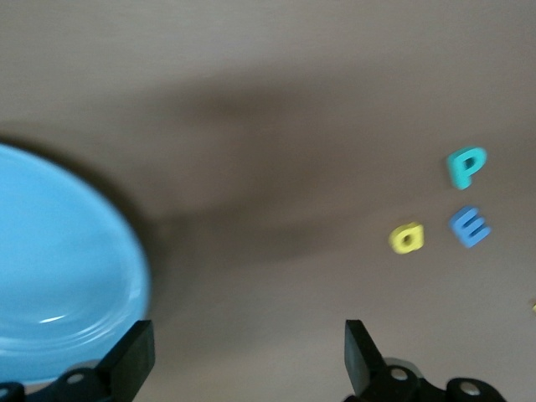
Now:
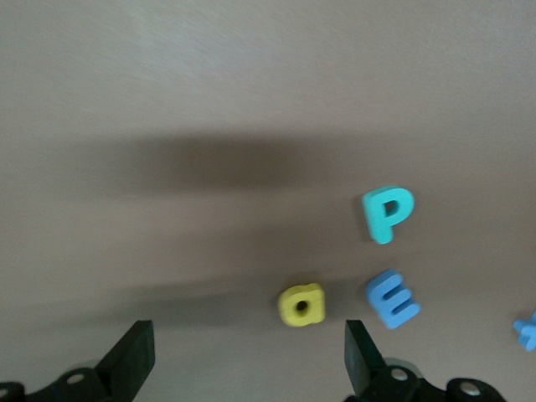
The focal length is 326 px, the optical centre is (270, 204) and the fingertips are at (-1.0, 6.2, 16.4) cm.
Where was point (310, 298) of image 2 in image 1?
[413, 232]
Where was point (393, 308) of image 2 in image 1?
[470, 232]
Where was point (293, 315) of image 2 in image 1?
[401, 245]
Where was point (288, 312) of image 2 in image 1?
[397, 244]
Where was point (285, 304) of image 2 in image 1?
[395, 239]
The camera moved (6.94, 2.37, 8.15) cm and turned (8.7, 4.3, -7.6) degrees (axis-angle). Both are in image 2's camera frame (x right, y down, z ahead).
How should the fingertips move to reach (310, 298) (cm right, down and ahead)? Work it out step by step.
Same point in image 1: (413, 232)
Lens distortion: small
Corrected for the turn = (413, 232) rotated by (-8.7, -4.3, 7.6) degrees = (380, 299)
Shift in x = 380 - 310 = 70 px
Pixels from centre = 380 - 270 = 110 px
Depth = (focal length * move right - pixels from centre * move ahead) / shift = (326 * 6.94 - 110 * 8.15) / 70 = (2262.44 - 896.5) / 70 = 1365.94 / 70 = 19.5 cm
Right of the camera = (x - centre x) * depth / focal length = (310 - 270) * 19.5 / 326 = 2.4 cm
Down from the camera = (y - centre y) * depth / focal length = (298 - 204) * 19.5 / 326 = 5.6 cm
From the fingertips = (right, down, depth) - fingertips = (2.4, 5.6, 19.5) - (-1.0, 6.2, 16.4) = (3.4, -0.6, 3.1) cm
Would closing now pinch that exact spot? no
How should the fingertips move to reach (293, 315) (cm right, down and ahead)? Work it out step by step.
Same point in image 1: (401, 245)
Lens distortion: small
Corrected for the turn = (401, 245) rotated by (-8.7, -4.3, 7.6) degrees = (368, 311)
Shift in x = 368 - 293 = 75 px
Pixels from centre = 368 - 270 = 98 px
Depth = (focal length * move right - pixels from centre * move ahead) / shift = (326 * 6.94 - 98 * 8.15) / 75 = (2262.44 - 798.7) / 75 = 1463.74 / 75 = 19.5 cm
Right of the camera = (x - centre x) * depth / focal length = (293 - 270) * 19.5 / 326 = 1.4 cm
Down from the camera = (y - centre y) * depth / focal length = (315 - 204) * 19.5 / 326 = 6.6 cm
From the fingertips = (right, down, depth) - fingertips = (1.4, 6.6, 19.5) - (-1.0, 6.2, 16.4) = (2.4, 0.4, 3.1) cm
Would closing now pinch that exact spot? no
